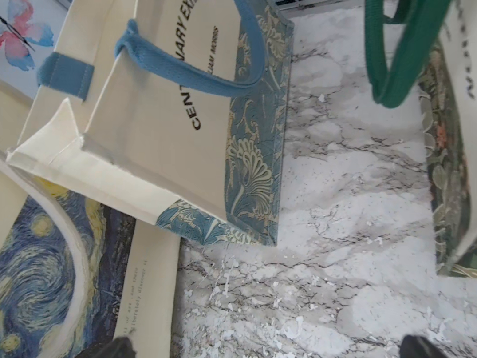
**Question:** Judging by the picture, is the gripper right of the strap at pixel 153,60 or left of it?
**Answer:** right

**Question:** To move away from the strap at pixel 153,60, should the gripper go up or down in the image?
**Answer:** down

